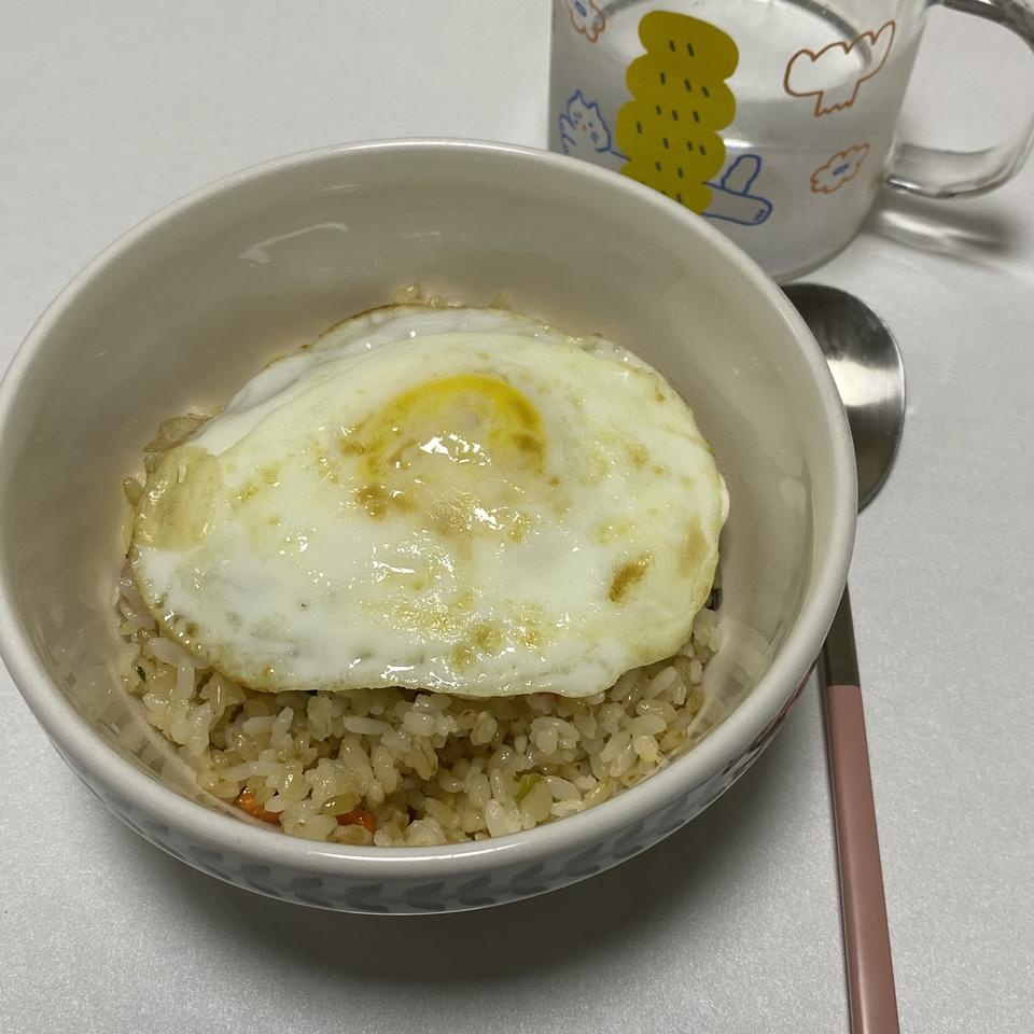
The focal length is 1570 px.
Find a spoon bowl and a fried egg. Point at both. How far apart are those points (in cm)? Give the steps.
Spoon bowl: at (860, 376), depth ≈ 34.0 cm
Fried egg: at (436, 513), depth ≈ 27.2 cm
Gap across the image ≈ 9.3 cm
Depth gap = 34.0 - 27.2 = 6.8 cm
Distance = √(gap across the image² + depth gap²) = √(9.3² + 6.8²) = 11.5 cm
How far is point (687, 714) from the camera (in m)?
0.280
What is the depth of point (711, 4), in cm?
33.8
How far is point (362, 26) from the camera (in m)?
0.406
